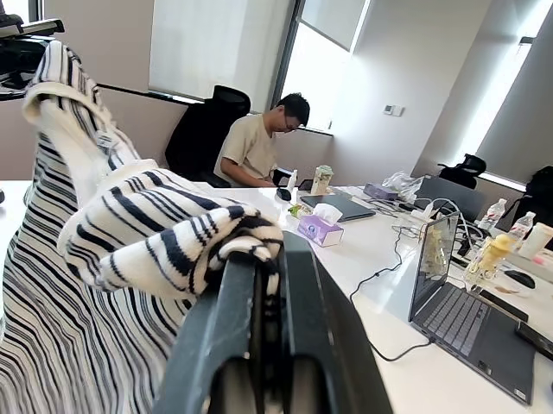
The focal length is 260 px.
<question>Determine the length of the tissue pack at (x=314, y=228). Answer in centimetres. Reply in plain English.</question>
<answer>Lengthwise, the tissue pack at (x=314, y=228) comes in at around 15.7 centimetres.</answer>
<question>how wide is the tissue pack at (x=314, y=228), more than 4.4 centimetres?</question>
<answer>yes</answer>
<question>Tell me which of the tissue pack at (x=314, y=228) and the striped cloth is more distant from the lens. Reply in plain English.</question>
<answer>Between the tissue pack at (x=314, y=228) and the striped cloth, the object deeper in the scene is the tissue pack.</answer>
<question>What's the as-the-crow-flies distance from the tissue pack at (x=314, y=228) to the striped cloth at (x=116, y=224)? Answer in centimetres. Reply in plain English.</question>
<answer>The Euclidean distance from the tissue pack at (x=314, y=228) to the striped cloth at (x=116, y=224) measures 84.8 centimetres.</answer>
